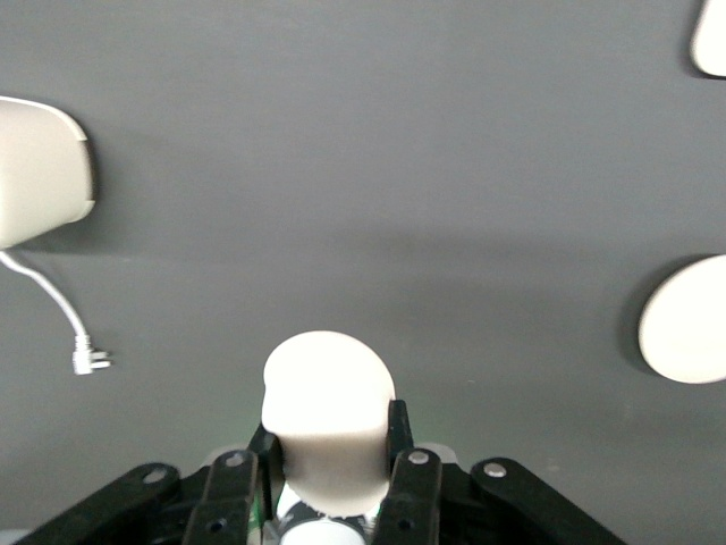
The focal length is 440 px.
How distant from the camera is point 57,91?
493 millimetres

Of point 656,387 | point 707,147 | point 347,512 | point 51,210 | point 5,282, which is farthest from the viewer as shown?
point 656,387

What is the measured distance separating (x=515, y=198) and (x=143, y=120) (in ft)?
1.49

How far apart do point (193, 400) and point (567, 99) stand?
0.65 metres

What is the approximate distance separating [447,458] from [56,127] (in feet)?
2.19

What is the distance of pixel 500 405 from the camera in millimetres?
673

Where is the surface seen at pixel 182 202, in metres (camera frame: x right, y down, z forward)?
(-0.230, -0.093, 0.545)

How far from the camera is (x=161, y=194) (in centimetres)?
54.1

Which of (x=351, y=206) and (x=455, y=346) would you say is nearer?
(x=351, y=206)

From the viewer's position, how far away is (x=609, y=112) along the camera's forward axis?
0.51 meters

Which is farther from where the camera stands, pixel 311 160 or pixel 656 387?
pixel 656 387

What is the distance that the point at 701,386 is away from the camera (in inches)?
26.18

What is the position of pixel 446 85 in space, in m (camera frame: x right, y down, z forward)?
(0.090, -0.217, 0.497)

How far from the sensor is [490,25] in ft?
1.55

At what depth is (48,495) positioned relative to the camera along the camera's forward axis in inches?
28.94

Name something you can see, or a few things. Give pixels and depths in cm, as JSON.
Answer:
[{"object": "off-white bun", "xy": [327, 397], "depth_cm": 13.7}, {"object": "cream toaster", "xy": [40, 170], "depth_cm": 43.2}, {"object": "round plate", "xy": [686, 321], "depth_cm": 61.0}]

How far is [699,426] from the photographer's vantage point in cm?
69.5

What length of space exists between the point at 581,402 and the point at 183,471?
2.123 ft
